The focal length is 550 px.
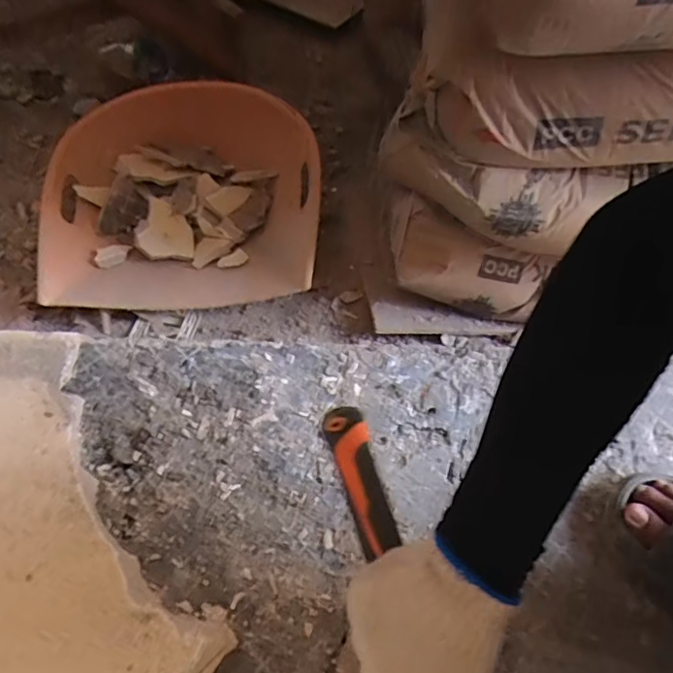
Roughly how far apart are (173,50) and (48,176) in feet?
1.41

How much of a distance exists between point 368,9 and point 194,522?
823mm

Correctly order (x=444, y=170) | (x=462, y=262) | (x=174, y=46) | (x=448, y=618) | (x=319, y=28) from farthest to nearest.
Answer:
(x=319, y=28) > (x=174, y=46) > (x=462, y=262) > (x=444, y=170) > (x=448, y=618)

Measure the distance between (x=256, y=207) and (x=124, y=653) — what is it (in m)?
0.63

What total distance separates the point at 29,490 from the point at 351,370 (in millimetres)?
346

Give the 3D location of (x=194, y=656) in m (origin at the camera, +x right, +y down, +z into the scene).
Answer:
(-0.118, 0.266, 0.456)

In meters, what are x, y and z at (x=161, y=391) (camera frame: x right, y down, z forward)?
(-0.195, 0.061, 0.611)

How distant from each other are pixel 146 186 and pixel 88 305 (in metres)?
0.24

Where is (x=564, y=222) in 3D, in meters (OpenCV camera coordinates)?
(0.240, -0.120, 0.577)

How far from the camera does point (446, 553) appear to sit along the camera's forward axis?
367 mm

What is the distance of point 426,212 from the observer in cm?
66.2

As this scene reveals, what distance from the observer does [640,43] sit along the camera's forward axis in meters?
0.42

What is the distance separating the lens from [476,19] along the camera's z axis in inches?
18.14

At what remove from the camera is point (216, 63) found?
1.08 metres

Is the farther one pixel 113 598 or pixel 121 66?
pixel 121 66

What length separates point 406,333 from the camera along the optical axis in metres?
0.74

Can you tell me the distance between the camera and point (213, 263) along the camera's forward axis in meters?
0.82

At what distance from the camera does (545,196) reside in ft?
1.85

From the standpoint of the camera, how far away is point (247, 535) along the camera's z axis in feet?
1.71

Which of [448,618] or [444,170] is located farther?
[444,170]

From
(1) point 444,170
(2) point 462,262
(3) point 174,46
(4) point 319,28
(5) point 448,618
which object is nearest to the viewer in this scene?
(5) point 448,618

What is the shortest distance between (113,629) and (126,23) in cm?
104.9

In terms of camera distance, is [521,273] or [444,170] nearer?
[444,170]
